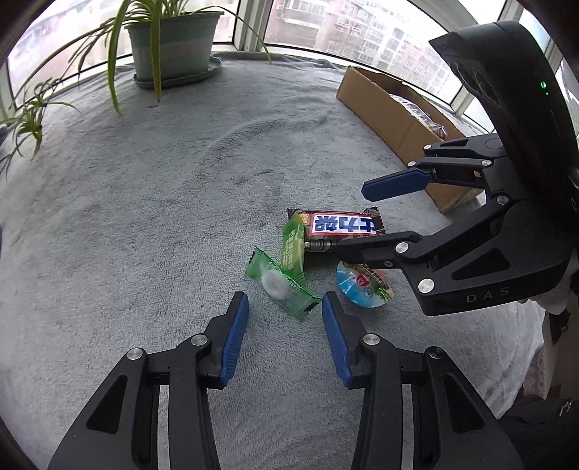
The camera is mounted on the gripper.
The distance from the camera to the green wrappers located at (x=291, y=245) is 13.4 cm.
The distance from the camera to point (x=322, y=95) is 29.4 cm.
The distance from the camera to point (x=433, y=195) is 22.1 cm.
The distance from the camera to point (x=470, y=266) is 6.5 cm.
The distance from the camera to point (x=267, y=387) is 10.4 cm.
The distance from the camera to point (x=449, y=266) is 7.2 cm.
